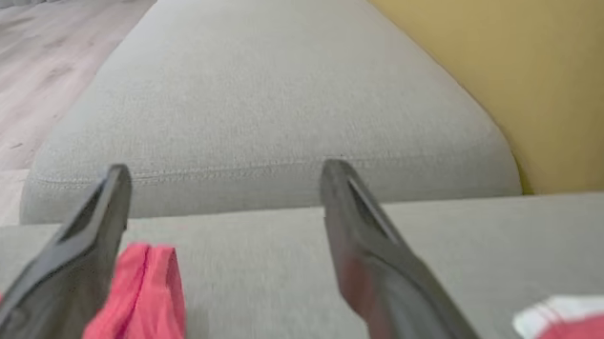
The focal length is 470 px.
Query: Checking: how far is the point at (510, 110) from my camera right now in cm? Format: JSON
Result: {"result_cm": 57.1}
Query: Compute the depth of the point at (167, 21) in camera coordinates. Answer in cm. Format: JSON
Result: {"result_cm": 92.6}
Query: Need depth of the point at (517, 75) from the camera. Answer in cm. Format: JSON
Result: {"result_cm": 55.8}
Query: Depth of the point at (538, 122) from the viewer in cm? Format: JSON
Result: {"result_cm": 53.1}
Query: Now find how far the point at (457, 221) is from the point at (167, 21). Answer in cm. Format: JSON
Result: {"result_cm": 76.9}
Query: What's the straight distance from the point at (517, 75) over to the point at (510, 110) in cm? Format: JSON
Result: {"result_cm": 4.0}
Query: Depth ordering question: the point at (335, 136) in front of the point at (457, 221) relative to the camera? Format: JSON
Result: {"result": false}
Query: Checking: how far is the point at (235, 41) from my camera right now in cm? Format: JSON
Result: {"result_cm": 74.5}
